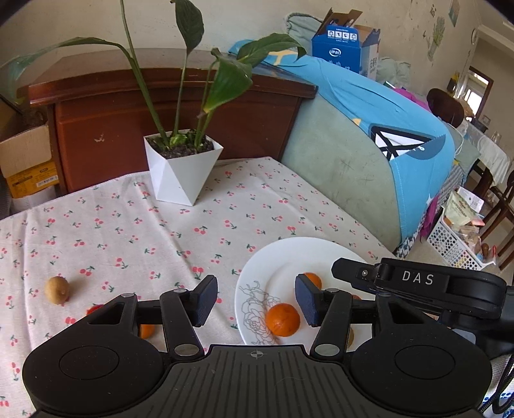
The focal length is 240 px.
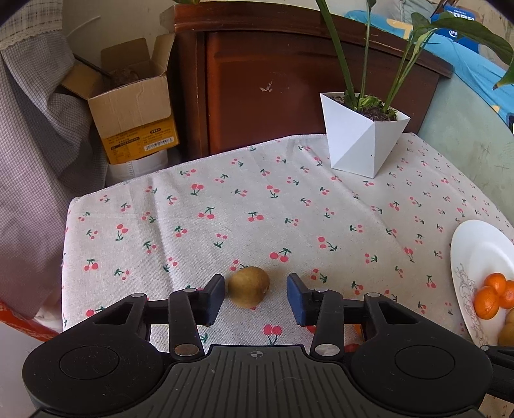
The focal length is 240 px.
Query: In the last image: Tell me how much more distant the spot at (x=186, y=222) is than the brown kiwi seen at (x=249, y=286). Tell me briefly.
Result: Approximately 57 mm.
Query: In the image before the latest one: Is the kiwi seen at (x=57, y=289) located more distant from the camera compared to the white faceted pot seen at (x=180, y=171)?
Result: No.
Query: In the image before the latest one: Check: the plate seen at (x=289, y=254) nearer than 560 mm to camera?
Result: Yes.
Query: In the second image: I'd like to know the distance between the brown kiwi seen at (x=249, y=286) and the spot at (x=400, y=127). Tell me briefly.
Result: About 240 mm apart.
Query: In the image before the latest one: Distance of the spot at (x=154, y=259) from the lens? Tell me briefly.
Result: It's about 247 mm away.
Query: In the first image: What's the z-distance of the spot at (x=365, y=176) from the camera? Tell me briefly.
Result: It's 405 mm away.
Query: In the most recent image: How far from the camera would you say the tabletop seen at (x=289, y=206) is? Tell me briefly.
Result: I'd say 229 mm.
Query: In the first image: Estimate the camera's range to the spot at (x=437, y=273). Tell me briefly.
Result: Approximately 103 mm.
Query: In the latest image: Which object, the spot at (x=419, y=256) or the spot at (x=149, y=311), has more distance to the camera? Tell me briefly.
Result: The spot at (x=419, y=256) is the farther one.
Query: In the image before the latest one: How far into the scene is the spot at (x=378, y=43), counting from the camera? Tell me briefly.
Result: About 503 mm.
